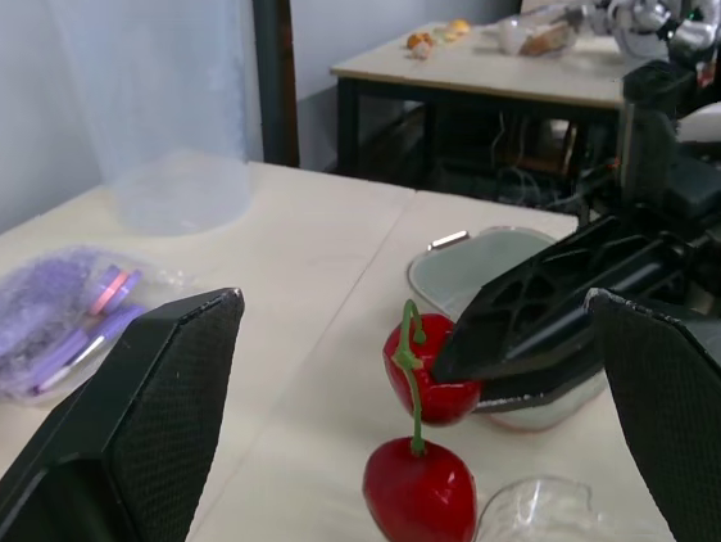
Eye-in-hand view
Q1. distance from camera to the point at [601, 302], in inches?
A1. 4in

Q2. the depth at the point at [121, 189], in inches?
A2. 22in

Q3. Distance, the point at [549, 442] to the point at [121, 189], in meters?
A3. 0.49m

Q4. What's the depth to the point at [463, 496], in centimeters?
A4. 11cm

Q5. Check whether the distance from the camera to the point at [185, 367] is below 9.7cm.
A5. yes

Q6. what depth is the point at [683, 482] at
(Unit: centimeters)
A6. 7cm

